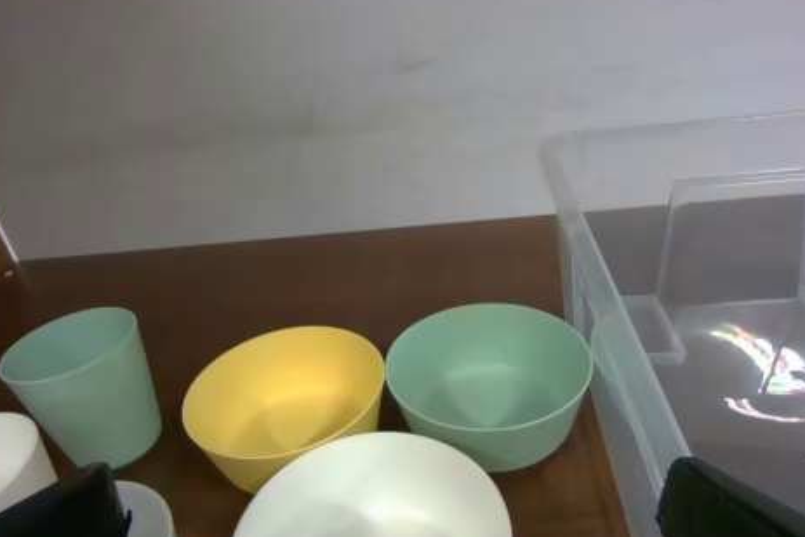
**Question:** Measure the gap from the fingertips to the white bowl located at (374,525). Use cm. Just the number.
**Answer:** 20.7

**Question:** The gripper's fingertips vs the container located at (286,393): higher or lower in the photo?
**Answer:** lower

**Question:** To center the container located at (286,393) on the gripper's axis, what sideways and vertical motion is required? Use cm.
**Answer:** left: 7.8, then down: 16.2

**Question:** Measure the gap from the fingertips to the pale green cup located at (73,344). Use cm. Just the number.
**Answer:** 33.4

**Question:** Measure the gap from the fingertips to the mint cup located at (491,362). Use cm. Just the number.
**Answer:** 29.9

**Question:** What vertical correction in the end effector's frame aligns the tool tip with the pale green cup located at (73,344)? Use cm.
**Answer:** down: 11.6

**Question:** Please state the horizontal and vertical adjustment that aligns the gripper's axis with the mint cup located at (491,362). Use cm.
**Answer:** right: 6.3, then down: 14.2

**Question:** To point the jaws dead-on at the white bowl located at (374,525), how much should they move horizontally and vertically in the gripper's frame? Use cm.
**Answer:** left: 1.2, then down: 15.9

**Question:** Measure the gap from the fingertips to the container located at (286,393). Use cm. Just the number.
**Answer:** 30.5

